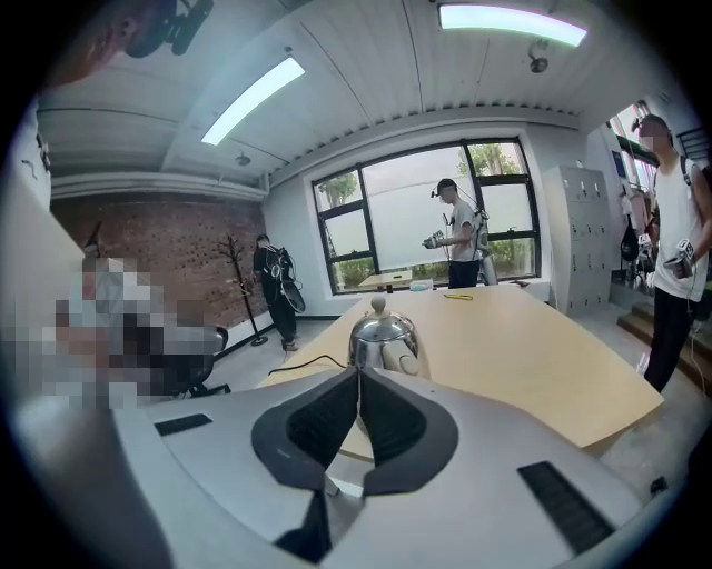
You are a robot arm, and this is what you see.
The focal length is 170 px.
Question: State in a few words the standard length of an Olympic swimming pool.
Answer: 50 metres

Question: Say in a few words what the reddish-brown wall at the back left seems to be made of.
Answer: Brick

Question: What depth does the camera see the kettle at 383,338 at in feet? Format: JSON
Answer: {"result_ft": 0.7}

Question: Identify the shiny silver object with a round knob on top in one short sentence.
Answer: It is a metal kettle.

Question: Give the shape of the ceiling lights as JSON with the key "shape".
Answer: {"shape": "long rectangle"}

